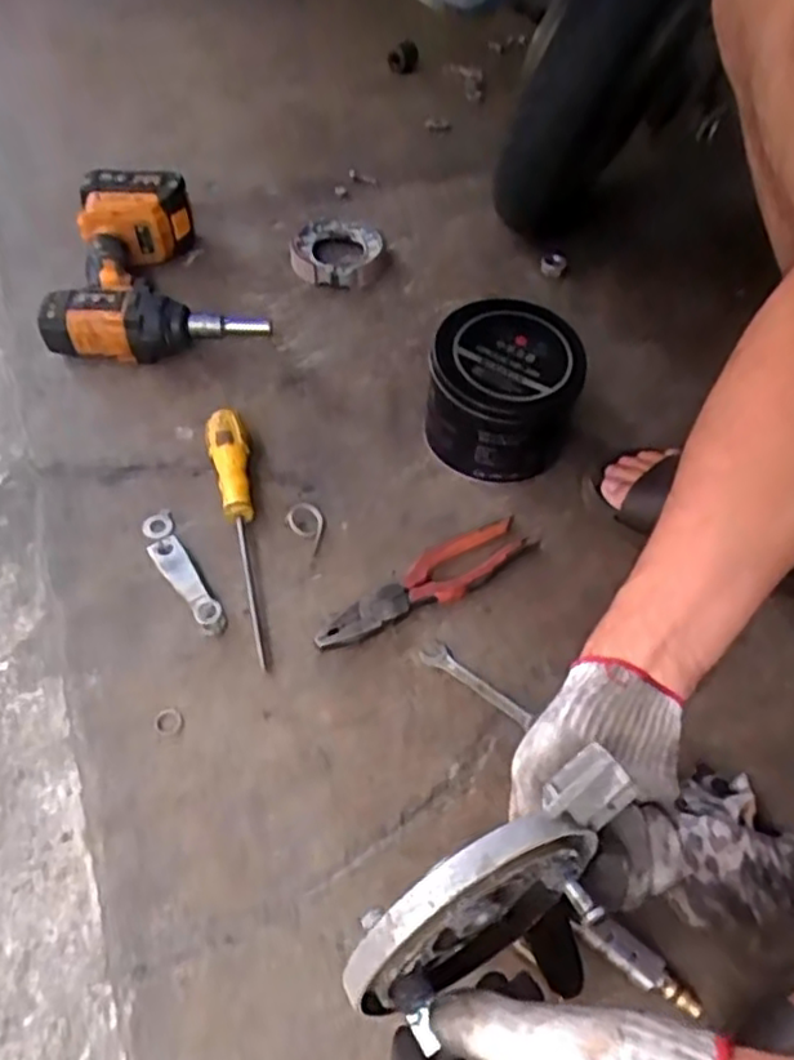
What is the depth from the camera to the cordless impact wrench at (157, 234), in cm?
80.5
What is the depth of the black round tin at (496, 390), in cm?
68.1
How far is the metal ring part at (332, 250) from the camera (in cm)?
86.9
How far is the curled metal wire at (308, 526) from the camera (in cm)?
63.3
